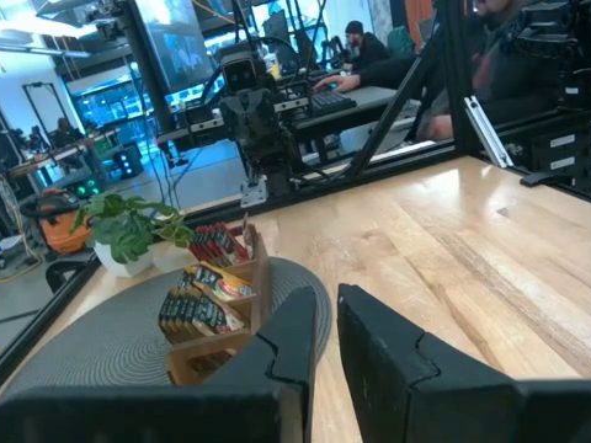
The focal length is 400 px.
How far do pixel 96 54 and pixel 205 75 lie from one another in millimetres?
4217

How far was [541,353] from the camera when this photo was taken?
11.84 inches

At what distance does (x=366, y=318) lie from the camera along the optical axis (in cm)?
8.2

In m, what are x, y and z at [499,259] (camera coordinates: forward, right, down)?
(0.426, 0.216, 0.040)

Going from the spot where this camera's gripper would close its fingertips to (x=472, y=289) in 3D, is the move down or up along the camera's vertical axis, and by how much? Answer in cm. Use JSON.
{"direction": "down", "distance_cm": 4.7}

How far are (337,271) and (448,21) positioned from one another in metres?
0.489

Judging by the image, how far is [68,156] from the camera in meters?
4.215

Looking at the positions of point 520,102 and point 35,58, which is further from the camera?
point 35,58

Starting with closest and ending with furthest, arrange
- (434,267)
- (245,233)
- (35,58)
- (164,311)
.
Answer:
(164,311), (434,267), (245,233), (35,58)

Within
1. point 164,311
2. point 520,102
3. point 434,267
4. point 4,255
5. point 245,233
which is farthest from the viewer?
point 4,255

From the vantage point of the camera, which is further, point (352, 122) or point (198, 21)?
point (198, 21)

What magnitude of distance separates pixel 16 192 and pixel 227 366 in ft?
15.911

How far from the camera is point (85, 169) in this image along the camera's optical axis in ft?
14.204

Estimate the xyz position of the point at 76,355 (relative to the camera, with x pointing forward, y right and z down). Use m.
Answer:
(0.473, -0.266, 0.163)

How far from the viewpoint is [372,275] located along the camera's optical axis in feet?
1.530

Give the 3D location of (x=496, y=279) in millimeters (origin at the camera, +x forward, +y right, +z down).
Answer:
(397, 199, 58)

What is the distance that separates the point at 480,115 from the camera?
0.707 meters

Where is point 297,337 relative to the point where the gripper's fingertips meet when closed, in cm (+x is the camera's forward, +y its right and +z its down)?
(-3.7, -0.7, 0.1)

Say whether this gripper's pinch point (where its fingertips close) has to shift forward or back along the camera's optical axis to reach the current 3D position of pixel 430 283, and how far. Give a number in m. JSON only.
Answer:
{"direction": "forward", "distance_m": 0.311}

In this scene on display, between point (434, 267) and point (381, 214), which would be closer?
point (434, 267)

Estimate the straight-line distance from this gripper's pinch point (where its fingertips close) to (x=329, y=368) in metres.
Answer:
0.262

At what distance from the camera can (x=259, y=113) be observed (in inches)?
22.22

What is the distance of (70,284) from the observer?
2.172 feet

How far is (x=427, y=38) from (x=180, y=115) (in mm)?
815

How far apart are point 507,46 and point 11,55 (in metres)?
5.473

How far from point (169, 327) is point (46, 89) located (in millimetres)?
5445

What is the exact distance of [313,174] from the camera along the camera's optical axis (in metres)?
0.858
